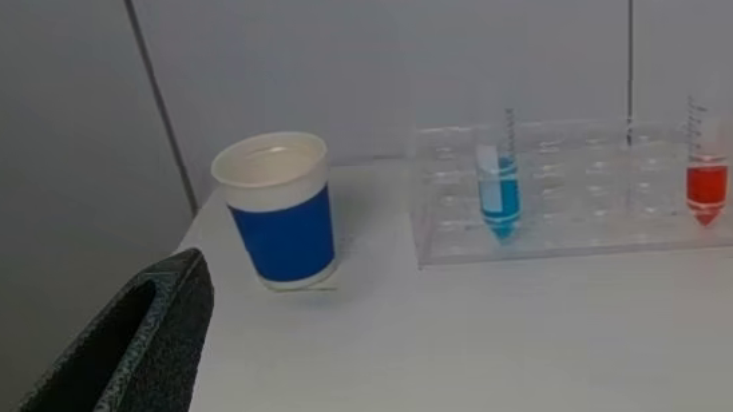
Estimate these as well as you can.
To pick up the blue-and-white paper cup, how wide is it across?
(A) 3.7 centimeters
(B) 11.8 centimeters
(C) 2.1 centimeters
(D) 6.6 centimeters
(D)
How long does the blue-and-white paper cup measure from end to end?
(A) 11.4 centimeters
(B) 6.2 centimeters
(A)
